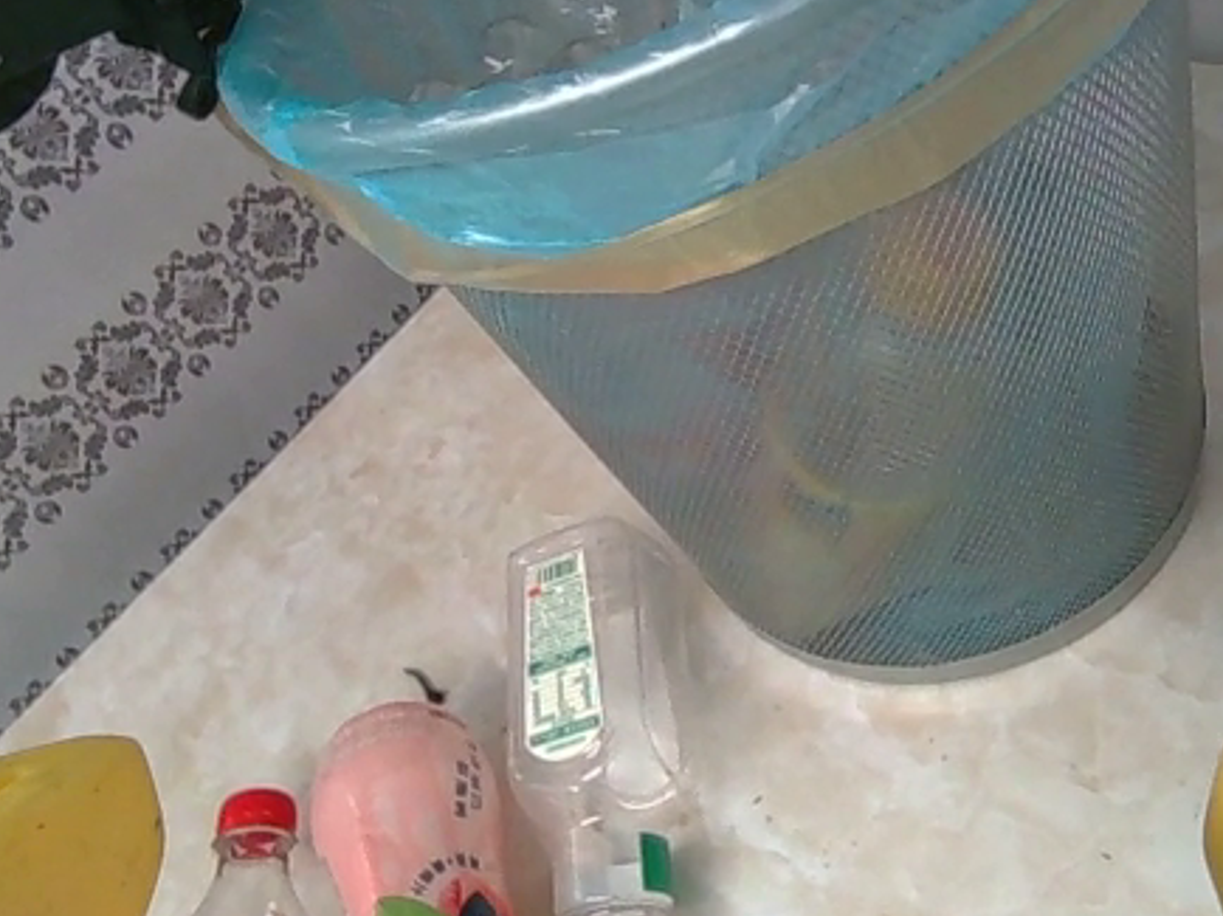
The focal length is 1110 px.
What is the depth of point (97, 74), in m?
0.602
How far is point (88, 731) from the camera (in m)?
0.567
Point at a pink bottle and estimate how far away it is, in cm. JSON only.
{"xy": [404, 790], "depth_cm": 38.6}
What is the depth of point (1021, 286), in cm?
26.9
